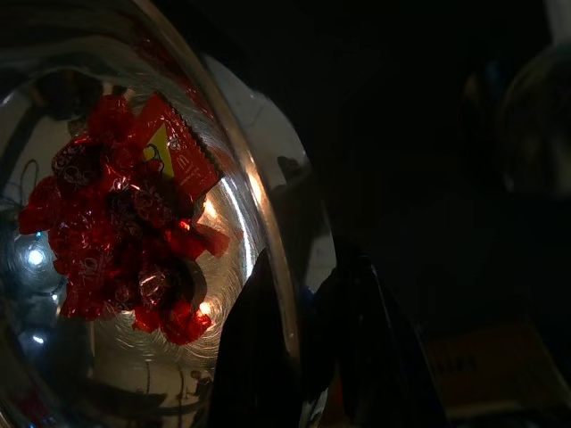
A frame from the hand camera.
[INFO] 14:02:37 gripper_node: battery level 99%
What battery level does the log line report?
99%
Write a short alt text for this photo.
Red-wrapped candies in a shiny metal bowl
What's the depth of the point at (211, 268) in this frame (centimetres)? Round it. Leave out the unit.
14
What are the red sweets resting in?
A shiny metal bowl
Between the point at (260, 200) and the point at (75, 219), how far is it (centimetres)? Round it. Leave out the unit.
12
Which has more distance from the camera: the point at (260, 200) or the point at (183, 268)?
point at (183, 268)
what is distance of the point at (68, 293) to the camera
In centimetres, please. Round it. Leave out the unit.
17
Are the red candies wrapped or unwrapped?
They are still wrapped.
